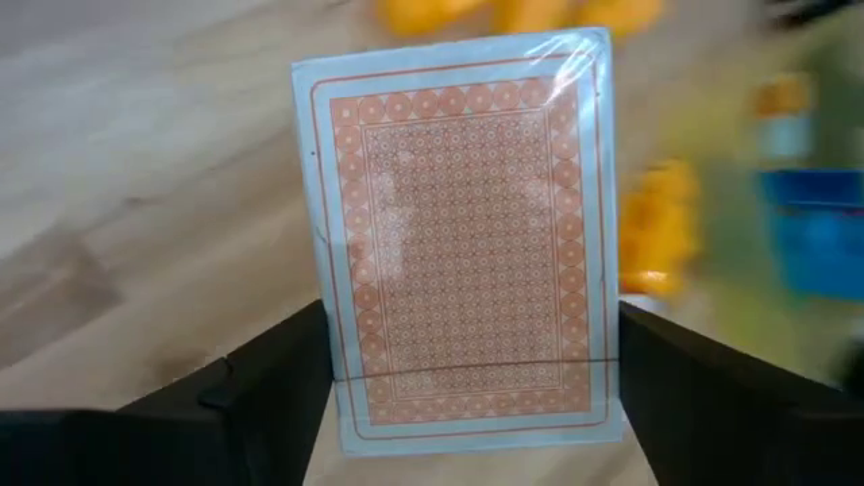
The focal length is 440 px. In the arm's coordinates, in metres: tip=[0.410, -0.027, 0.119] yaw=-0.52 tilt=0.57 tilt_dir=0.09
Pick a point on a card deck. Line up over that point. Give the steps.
Card deck: at (466, 235)
Where the gripper would land: (475, 323)
Gap right in the image ≈ -0.012 m
Gap up in the image ≈ 0.022 m
Image right, in the arm's axes = (cos(yaw), sin(yaw)) = (cos(-0.52), sin(-0.52)) = (0.868, -0.497)
Image up, in the arm's axes = (-sin(yaw), cos(yaw)) = (0.497, 0.868)
Move = gap right × image right + gap up × image up = -0.012 × (0.868, -0.497) + 0.022 × (0.497, 0.868) = (0.001, 0.025) m
Goal = tip + move = (0.410, -0.027) + (0.001, 0.025) = (0.411, -0.002) m
Distance to move = √(0.001² + 0.025²) = 0.025 m
Lined up to begin with (within 0.02 m)? 0.025 ≥ 0.02, so no
